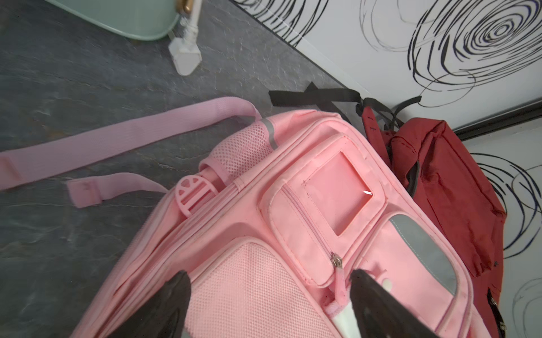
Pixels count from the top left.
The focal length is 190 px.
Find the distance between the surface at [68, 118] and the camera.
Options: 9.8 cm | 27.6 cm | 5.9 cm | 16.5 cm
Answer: 16.5 cm
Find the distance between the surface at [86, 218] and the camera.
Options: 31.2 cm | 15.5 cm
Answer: 15.5 cm
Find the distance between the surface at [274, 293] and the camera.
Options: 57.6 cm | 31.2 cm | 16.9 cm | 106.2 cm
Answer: 16.9 cm
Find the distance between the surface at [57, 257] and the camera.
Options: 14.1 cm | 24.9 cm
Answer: 14.1 cm
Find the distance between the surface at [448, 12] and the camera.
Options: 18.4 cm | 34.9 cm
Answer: 34.9 cm
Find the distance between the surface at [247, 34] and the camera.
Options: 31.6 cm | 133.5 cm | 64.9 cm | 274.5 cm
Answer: 31.6 cm
